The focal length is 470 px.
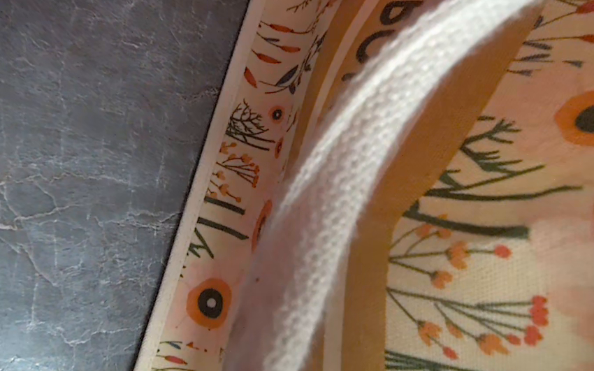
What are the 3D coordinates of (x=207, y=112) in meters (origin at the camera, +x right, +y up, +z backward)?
(-0.055, 0.041, -0.279)

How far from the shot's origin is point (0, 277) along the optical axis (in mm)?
206

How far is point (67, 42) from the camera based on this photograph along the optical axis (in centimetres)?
21.1

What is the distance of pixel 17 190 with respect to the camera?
20.6 centimetres

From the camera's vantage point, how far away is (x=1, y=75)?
0.193 meters

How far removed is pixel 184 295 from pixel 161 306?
15mm

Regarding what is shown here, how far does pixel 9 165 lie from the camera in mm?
201

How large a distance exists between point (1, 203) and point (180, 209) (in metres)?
0.099

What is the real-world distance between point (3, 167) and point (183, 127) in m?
0.098

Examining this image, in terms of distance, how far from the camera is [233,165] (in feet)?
0.948

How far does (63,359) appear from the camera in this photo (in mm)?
236

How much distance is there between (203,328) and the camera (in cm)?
28.3

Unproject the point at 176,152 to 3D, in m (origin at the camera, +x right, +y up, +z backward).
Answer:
(-0.071, 0.018, -0.267)

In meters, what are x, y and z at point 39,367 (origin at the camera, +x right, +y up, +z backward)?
(-0.129, -0.085, -0.226)

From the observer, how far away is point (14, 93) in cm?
19.8
